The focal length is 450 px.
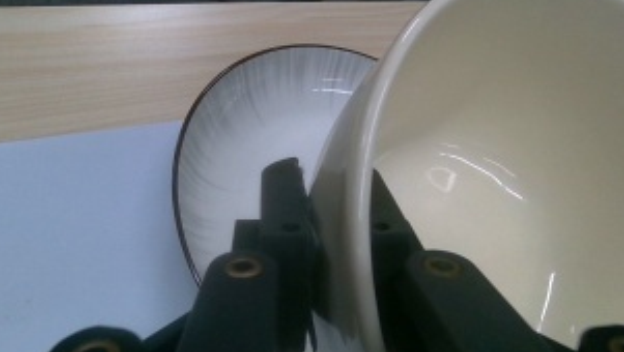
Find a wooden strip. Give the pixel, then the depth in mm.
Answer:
[42, 65], 230 mm

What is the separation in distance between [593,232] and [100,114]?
0.221 metres

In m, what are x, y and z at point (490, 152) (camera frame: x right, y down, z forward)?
(0.051, -0.007, 0.134)

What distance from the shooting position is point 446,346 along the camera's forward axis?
5.4 cm

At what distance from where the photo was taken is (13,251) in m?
0.165

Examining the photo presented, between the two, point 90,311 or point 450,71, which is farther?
point 90,311

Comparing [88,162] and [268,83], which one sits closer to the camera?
[88,162]

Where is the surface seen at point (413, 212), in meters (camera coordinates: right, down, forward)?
(0.028, 0.010, 0.130)

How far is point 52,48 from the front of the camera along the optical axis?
0.780ft

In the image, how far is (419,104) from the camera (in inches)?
4.77

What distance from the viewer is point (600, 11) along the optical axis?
0.334 feet

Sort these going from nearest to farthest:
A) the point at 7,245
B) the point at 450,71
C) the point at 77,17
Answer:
the point at 450,71 → the point at 7,245 → the point at 77,17

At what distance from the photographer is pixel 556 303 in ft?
0.404

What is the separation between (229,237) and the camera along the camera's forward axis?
19.6 cm

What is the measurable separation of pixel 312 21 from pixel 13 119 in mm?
209

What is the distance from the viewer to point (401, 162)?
135mm

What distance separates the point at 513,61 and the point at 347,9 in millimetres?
264

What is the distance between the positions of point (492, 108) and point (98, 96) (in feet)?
0.657
